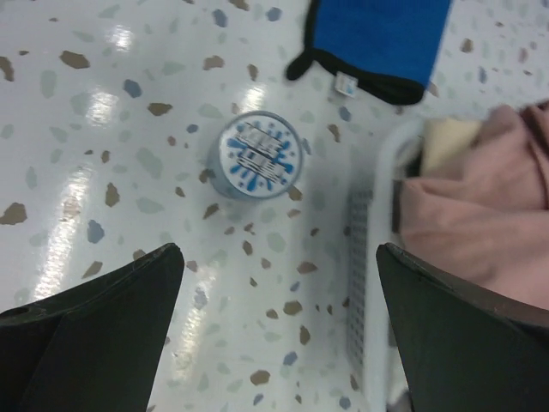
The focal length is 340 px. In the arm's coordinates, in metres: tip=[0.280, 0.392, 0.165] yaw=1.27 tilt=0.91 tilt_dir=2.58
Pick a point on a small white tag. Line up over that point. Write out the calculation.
Small white tag: pixel (346, 83)
Spot straight below the gripper: (223, 230)
Gap right in the image ≈ 0.118 m
Gap up in the image ≈ 0.140 m
Image right, in the arm's axes = (cos(yaw), sin(yaw)) = (cos(1.27), sin(1.27)) = (0.296, 0.955)
Image up, in the arm's axes = (-sin(yaw), cos(yaw)) = (-0.955, 0.296)
Move = gap right · image right + gap up · image up = 0.118 · (0.296, 0.955) + 0.140 · (-0.955, 0.296) = (-0.099, 0.154) m
New position = tip + move = (0.280, 0.392) + (-0.099, 0.154) = (0.181, 0.546) m
Length of the move = √((-0.099)² + 0.154²) = 0.183 m
Already lined up (within 0.02 m)? 0.183 ≥ 0.02, so no
